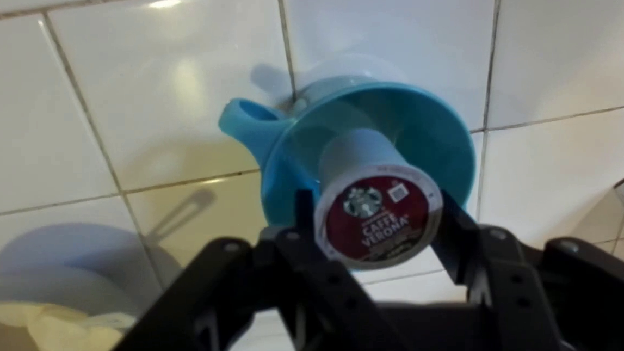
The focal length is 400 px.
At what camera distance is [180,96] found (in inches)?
8.34

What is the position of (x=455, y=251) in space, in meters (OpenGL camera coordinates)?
(0.050, -0.027, -0.141)

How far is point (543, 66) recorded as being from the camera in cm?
23.0

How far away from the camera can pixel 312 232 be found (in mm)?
131

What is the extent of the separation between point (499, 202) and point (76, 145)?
26.7cm

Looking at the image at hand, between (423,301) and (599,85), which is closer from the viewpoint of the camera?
(599,85)

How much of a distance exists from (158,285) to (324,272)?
0.702ft

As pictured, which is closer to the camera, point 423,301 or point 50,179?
point 50,179

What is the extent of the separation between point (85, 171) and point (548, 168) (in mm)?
289

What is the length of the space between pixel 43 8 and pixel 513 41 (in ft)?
0.783

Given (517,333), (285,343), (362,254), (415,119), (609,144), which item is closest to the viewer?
(517,333)

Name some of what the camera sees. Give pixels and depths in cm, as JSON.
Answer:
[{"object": "coffee pod", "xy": [378, 218], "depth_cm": 14.8}]

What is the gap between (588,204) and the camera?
0.947ft

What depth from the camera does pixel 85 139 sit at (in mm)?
217

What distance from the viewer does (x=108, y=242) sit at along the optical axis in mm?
253

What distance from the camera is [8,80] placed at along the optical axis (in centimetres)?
19.7

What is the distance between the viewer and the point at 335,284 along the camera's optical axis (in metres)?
0.095

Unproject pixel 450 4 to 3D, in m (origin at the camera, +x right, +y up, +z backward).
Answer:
(0.071, 0.088, -0.206)
